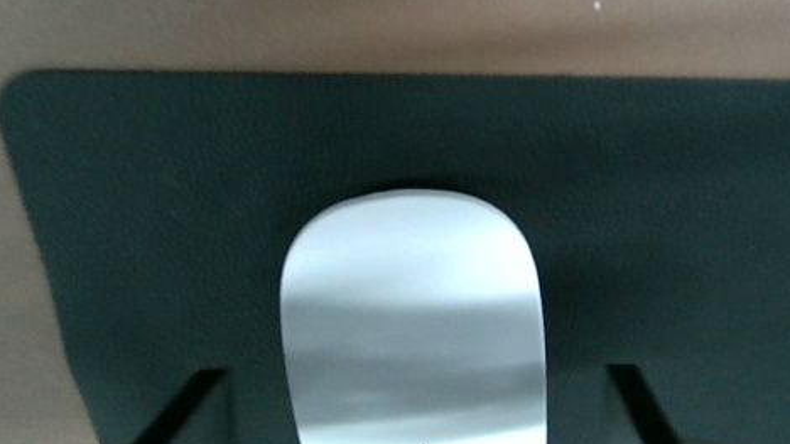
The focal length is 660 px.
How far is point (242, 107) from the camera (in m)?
0.141
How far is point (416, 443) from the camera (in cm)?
15.6
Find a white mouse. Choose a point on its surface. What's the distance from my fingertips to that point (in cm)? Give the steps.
Where the fingertips would meet: at (421, 381), depth ≈ 16.4 cm
White mouse: at (412, 357), depth ≈ 14.7 cm
Forward = object depth - fingertip depth = 14.7 - 16.4 = -1.7 cm
Right of the fingertips ≈ -0.1 cm
Down from the fingertips ≈ -1.2 cm
Distance = √(forward² + right² + down²) = √((-1.7)² + (-0.1)² + (-1.2)²) = 2.1 cm
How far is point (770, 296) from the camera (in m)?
0.168
